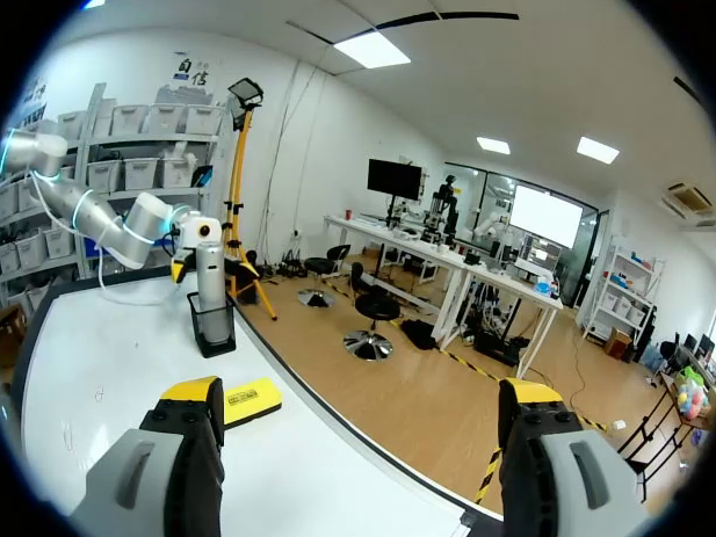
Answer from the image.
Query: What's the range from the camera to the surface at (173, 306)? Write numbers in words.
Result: forty-seven centimetres
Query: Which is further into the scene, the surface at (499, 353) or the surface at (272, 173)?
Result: the surface at (272, 173)
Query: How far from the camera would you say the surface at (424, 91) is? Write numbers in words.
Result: two hundred fifty-seven centimetres
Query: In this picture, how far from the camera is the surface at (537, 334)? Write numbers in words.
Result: one hundred sixty-three centimetres
